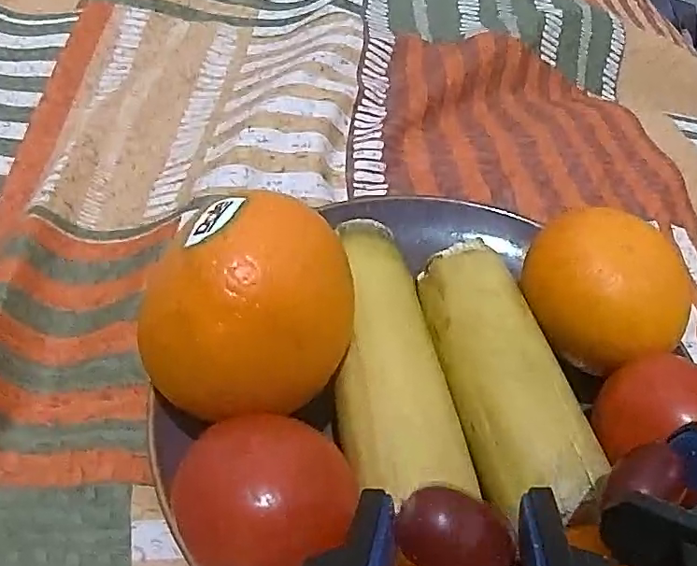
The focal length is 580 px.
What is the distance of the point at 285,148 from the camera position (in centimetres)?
25.2

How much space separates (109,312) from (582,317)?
6.58 inches

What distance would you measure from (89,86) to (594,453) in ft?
1.016

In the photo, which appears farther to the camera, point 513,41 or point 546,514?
point 513,41

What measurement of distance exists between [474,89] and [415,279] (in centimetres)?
16.3

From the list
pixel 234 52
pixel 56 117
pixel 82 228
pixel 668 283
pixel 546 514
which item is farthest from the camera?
pixel 234 52

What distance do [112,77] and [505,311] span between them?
10.19 inches

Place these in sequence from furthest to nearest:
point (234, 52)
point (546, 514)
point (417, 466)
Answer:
point (234, 52), point (417, 466), point (546, 514)

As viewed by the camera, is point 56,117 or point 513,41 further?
point 513,41

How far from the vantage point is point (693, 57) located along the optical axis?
1.484 feet

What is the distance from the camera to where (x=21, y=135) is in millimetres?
263

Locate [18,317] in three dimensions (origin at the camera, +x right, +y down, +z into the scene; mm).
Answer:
(-125, 8, 191)

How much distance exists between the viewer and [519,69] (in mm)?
348

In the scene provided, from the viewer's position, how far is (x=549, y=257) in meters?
0.181

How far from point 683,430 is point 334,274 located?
3.93 inches

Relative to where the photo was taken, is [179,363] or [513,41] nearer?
[179,363]

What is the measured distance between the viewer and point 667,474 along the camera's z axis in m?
0.111

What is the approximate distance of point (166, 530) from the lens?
151mm

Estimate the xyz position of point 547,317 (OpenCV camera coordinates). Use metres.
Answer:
(0.065, 0.011, 0.180)

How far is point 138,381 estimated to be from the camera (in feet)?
0.606

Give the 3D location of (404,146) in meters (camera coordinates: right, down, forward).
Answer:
(0.026, -0.068, 0.278)

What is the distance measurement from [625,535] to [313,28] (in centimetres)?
32.4

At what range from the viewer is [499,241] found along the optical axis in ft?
0.748
